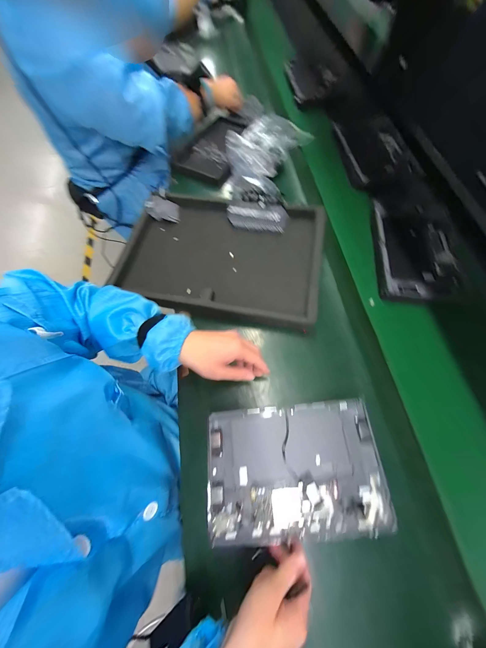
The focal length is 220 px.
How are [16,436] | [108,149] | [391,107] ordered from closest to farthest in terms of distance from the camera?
[16,436] → [108,149] → [391,107]

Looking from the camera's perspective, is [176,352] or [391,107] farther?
[391,107]

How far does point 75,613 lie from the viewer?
19.7cm

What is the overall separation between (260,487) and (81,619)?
216 mm

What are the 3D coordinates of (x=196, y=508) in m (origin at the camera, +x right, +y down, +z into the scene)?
(-0.079, 0.317, 0.372)

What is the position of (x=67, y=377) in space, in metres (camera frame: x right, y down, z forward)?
(-0.177, 0.054, 0.219)

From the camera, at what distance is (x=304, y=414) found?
35.5 cm

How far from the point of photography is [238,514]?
311mm

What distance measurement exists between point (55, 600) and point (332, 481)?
12.46 inches

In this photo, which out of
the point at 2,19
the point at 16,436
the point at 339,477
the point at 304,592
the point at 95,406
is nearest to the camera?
the point at 16,436

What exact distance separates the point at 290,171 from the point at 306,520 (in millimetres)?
782

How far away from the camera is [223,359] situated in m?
0.30

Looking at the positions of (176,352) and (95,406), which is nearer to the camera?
(95,406)

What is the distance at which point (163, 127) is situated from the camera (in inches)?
22.05

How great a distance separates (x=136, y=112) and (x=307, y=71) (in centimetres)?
99.4

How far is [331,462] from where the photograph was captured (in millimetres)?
328

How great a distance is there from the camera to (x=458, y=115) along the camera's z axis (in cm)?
93.4

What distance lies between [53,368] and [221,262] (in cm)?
41.7

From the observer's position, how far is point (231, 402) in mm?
399

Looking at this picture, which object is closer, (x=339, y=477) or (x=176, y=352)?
(x=176, y=352)

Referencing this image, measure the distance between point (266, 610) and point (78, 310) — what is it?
0.43 meters

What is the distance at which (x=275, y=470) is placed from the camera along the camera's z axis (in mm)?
330

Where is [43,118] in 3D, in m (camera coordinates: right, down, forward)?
(-0.509, -0.526, 0.554)
